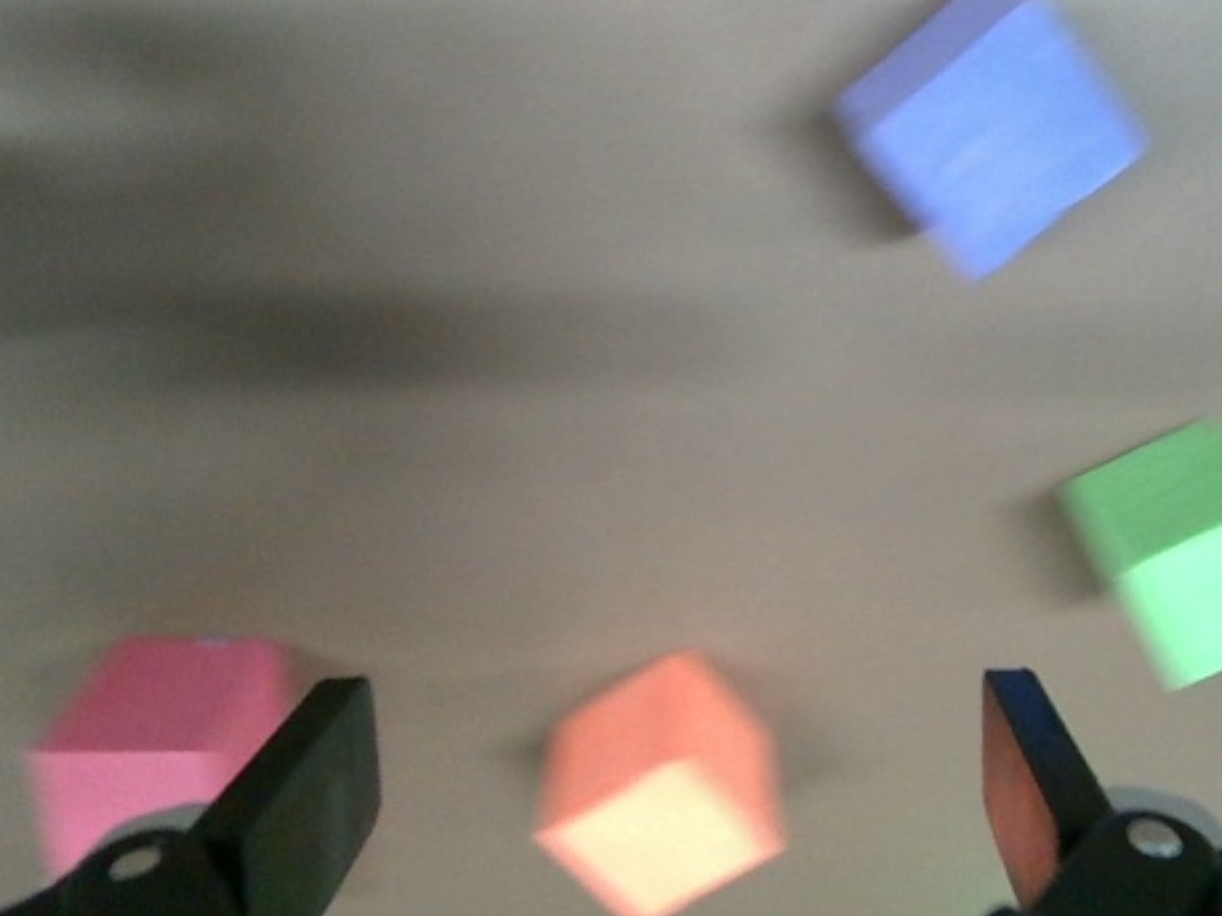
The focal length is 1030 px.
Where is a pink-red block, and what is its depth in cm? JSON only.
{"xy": [161, 746], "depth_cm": 34.2}
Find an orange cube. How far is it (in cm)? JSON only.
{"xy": [661, 786], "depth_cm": 36.6}
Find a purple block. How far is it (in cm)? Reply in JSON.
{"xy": [991, 126], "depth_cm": 29.0}
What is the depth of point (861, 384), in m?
0.38
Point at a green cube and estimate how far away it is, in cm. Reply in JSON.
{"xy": [1207, 549], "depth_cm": 34.5}
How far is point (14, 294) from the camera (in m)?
0.35
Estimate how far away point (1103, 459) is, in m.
0.40
